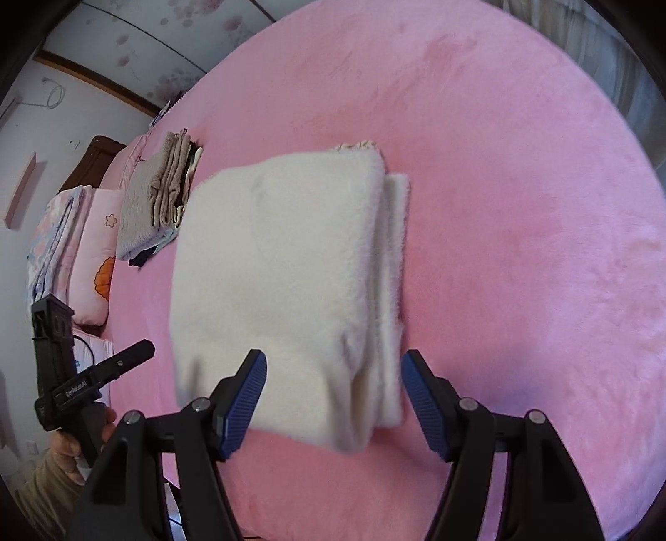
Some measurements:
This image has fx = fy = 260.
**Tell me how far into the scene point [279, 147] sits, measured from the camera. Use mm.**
337 millimetres

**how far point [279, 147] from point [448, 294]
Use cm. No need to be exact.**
31 centimetres

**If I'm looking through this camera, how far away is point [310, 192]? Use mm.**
225 millimetres

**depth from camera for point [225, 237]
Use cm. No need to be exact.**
27 centimetres

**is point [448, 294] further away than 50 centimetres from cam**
no

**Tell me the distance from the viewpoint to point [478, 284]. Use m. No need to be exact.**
0.18 metres

